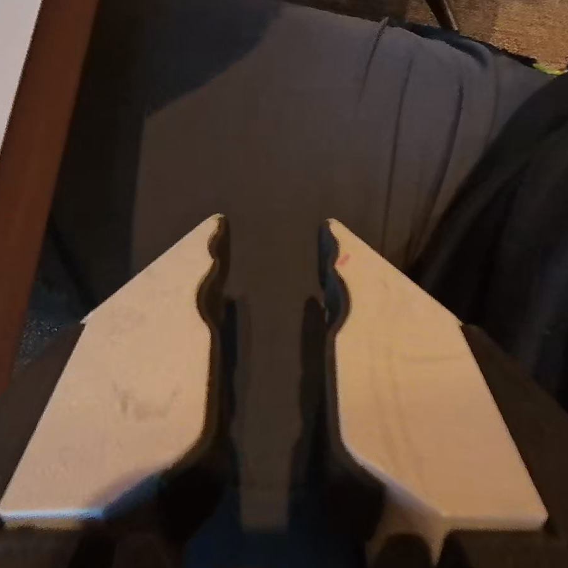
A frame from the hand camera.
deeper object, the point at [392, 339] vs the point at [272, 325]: The point at [272, 325]
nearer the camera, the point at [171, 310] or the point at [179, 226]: The point at [171, 310]
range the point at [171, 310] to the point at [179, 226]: 10.9 centimeters
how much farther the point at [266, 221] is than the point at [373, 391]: 12.6 centimeters
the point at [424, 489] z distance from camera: 6.7 centimeters
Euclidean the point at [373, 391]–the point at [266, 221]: 13.5 centimeters
